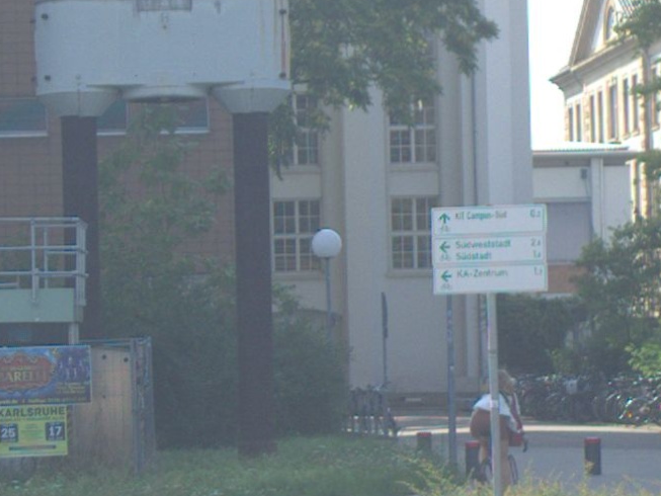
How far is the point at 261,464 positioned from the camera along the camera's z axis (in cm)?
4336

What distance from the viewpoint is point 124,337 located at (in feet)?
159

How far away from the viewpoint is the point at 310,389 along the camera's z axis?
178ft

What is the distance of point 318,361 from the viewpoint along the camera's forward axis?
55511 millimetres

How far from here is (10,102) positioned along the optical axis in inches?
2740

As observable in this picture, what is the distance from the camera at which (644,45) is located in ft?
229

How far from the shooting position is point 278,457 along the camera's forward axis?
4498cm

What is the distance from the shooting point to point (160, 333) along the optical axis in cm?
5163
